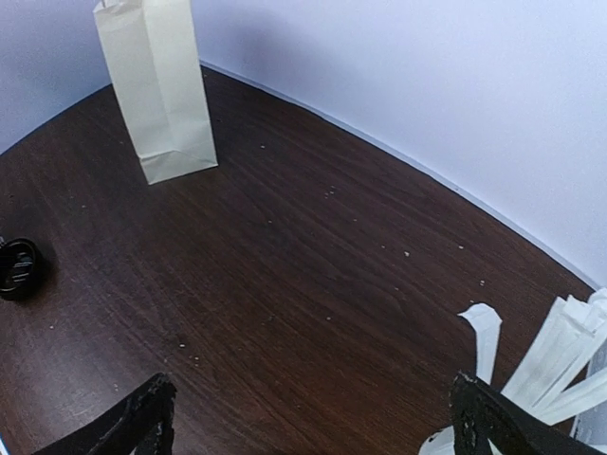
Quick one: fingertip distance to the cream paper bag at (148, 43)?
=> 37.6 cm.
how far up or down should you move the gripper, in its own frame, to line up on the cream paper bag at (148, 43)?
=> Up: 15.8 cm.
